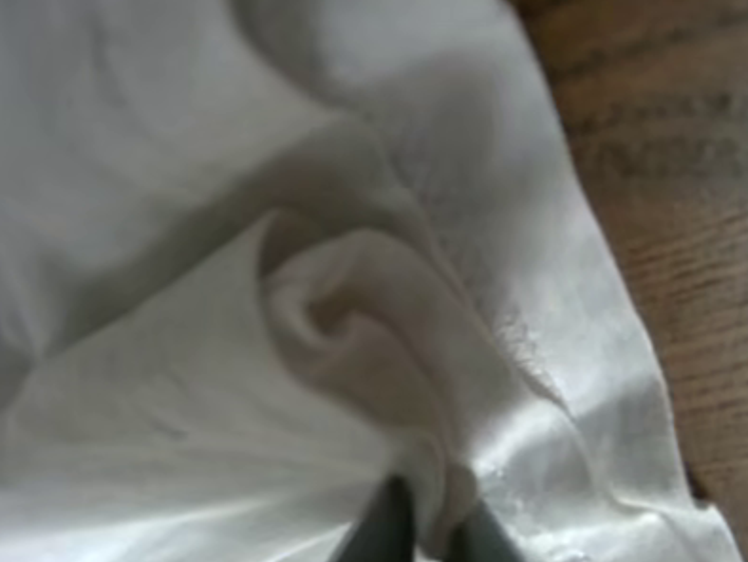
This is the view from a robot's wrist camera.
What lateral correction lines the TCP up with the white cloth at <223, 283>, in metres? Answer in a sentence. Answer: The off-center distance of the white cloth at <223, 283> from the gripper centerline is 0.026 metres left.
